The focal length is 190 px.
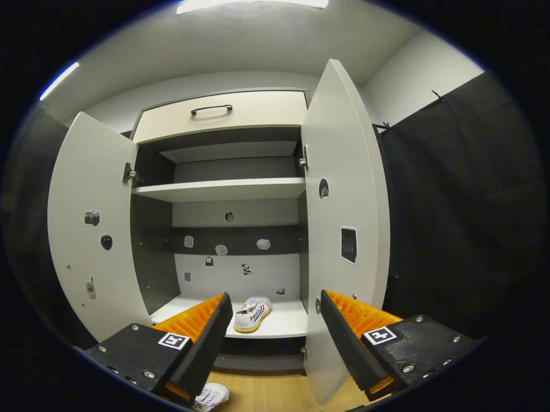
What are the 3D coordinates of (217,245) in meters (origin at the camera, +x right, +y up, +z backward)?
(-0.223, -0.177, -0.678)

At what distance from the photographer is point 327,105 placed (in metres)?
0.233

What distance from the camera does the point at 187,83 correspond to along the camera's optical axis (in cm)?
150.7

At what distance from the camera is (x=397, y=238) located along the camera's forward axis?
887 mm

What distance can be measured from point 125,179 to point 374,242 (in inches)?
22.64

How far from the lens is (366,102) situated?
1.769 meters

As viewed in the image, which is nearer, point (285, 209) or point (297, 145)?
point (297, 145)

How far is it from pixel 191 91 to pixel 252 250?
2.018 meters

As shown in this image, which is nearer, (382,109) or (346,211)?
(346,211)

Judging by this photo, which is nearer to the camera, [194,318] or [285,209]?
[194,318]

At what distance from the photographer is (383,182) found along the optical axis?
0.146 m

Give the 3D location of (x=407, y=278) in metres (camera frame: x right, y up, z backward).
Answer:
(0.751, -0.457, -0.759)

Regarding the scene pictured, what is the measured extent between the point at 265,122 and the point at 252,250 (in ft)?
1.701

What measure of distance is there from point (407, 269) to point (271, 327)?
831 millimetres

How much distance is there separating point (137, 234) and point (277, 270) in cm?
53.0

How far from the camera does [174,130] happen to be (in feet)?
1.390

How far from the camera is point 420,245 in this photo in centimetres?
73.2

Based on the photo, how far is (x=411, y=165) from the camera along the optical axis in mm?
830

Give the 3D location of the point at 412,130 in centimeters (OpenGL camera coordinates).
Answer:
(83.7, 52.6, -79.1)

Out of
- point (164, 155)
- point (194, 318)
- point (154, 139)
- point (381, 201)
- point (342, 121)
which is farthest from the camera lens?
point (164, 155)

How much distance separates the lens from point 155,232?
54.2 cm

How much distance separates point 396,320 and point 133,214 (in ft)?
2.010

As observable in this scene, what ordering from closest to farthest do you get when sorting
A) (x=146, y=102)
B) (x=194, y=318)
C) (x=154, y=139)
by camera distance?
(x=194, y=318) → (x=154, y=139) → (x=146, y=102)
